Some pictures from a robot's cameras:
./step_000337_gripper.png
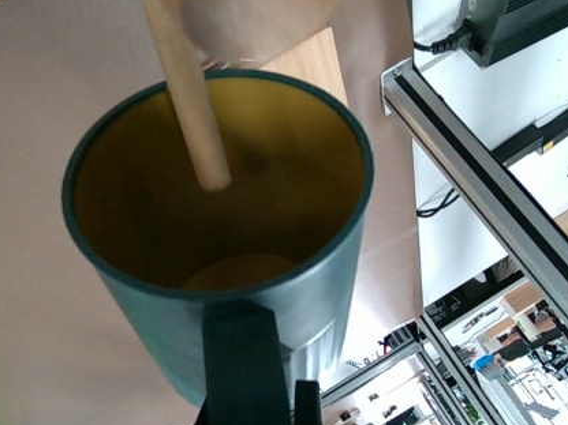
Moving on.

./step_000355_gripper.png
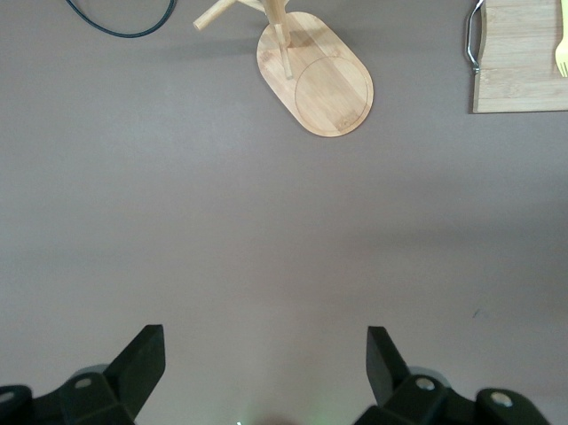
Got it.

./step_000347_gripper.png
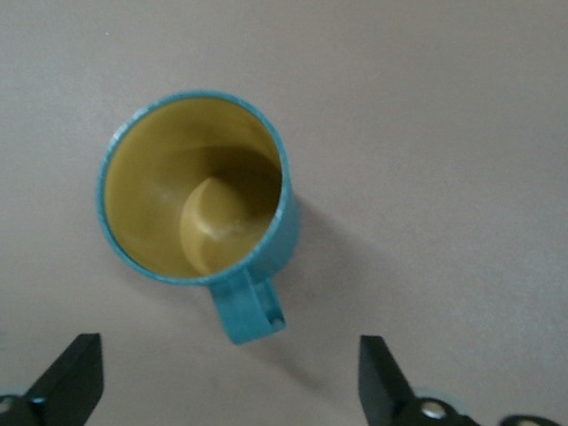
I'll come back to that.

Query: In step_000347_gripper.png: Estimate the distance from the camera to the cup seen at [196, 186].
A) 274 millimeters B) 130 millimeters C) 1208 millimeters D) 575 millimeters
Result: A) 274 millimeters
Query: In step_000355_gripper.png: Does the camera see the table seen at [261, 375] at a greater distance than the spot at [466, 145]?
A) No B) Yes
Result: B) Yes
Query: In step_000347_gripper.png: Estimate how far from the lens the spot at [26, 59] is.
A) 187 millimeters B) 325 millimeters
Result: B) 325 millimeters
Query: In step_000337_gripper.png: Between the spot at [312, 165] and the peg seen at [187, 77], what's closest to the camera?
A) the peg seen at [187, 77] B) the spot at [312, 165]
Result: A) the peg seen at [187, 77]
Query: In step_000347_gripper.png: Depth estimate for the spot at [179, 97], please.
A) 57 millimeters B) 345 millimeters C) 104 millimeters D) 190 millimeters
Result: D) 190 millimeters
